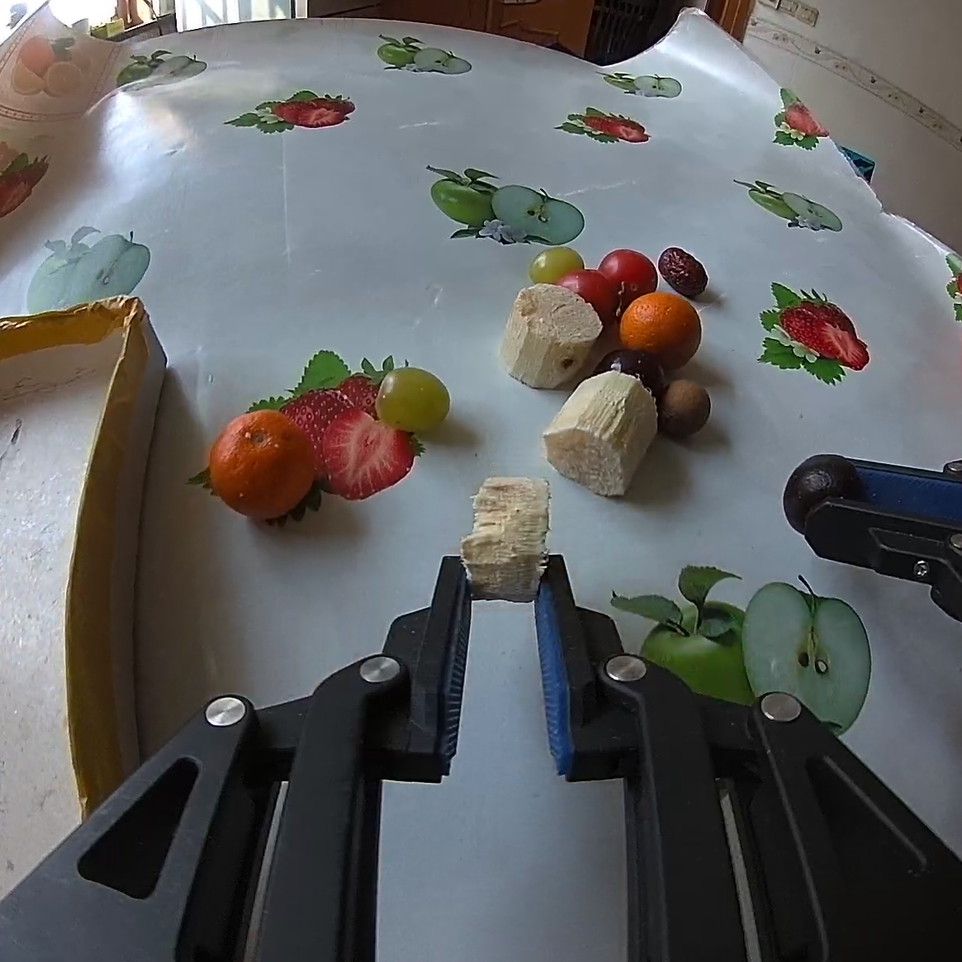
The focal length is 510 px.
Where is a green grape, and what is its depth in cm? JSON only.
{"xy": [412, 396], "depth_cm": 17.6}
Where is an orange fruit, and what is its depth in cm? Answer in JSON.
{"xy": [261, 460], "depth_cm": 14.2}
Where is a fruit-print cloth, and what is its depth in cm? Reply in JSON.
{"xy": [302, 236], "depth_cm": 23.4}
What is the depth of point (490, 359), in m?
0.214
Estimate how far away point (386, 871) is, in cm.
9.6
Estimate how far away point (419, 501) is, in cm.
17.0
